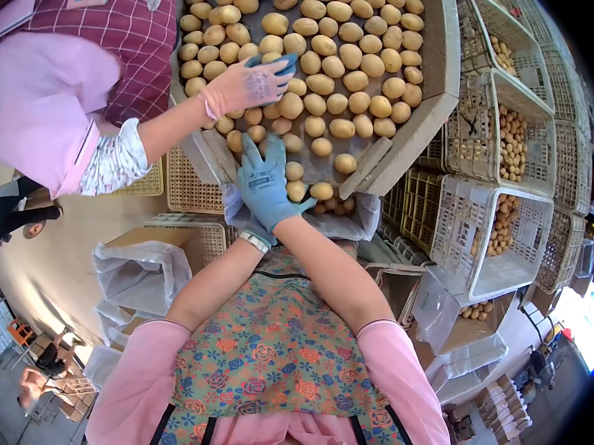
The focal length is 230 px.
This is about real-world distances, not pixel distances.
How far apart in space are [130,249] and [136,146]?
0.718m

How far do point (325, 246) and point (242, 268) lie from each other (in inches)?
6.46

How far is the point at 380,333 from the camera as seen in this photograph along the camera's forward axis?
0.276 m

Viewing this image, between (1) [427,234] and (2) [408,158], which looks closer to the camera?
(2) [408,158]

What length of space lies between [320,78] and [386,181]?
23.4 cm

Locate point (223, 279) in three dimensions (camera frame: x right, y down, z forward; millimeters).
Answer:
(-134, 106, 401)

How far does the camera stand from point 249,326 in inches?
12.05

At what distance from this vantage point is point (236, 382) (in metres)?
0.199

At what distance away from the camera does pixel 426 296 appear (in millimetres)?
784

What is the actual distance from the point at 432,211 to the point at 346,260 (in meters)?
0.665

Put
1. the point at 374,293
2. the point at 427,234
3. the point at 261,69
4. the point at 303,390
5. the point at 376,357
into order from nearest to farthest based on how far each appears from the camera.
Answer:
the point at 303,390 < the point at 376,357 < the point at 261,69 < the point at 374,293 < the point at 427,234

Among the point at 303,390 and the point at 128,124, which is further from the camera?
the point at 128,124

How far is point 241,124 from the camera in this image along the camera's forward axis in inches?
18.74

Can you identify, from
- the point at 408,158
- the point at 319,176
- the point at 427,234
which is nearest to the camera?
the point at 408,158

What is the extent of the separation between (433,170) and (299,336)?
83.5 centimetres

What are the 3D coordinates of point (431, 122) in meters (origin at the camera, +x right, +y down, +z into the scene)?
(0.259, -0.187, 0.351)

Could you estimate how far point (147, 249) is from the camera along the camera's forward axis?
778mm

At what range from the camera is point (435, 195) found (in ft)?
2.604

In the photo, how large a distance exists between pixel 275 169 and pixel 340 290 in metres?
0.255

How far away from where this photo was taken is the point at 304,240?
41.0 cm

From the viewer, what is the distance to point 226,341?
26.4cm

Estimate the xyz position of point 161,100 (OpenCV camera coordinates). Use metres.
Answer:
(-0.241, -0.231, 0.327)

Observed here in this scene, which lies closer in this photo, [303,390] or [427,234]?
[303,390]
